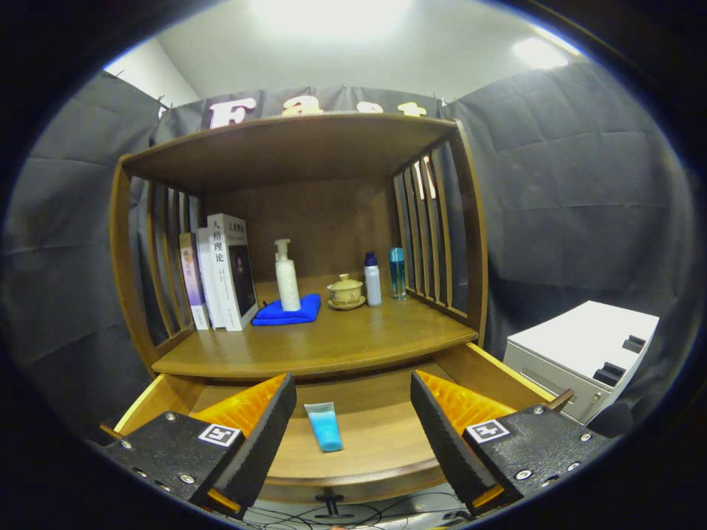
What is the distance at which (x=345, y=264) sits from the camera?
63.7cm

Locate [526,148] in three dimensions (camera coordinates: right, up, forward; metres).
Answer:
(0.788, 0.620, 0.750)

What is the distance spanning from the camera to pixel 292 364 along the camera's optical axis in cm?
29.6

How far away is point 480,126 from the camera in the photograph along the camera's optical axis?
3.246 feet

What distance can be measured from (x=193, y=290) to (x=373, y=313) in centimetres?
38.5

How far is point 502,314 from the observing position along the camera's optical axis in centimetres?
102.8

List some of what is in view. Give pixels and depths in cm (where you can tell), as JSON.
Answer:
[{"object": "wooden drawer", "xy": [379, 456]}, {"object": "small blue tube", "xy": [324, 426], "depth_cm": 24.8}, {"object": "lidded ceramic cup", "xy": [346, 292], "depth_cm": 51.8}, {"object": "white box", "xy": [582, 353]}, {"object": "white pump bottle", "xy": [287, 276], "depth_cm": 50.6}, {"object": "folded blue cloth", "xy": [280, 316], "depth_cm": 46.6}]

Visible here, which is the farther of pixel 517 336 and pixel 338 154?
pixel 517 336

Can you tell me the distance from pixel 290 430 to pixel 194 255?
1.369 ft

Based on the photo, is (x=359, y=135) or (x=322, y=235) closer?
(x=359, y=135)

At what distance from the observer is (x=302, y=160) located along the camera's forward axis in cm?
42.3

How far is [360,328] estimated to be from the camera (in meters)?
0.412

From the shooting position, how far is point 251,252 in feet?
1.933

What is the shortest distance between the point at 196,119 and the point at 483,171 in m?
1.631

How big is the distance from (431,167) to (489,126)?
1030 mm

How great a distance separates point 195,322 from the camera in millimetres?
432

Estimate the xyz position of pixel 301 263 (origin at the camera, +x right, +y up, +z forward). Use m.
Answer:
(-0.135, 0.006, 0.617)

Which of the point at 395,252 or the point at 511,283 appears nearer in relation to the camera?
the point at 395,252
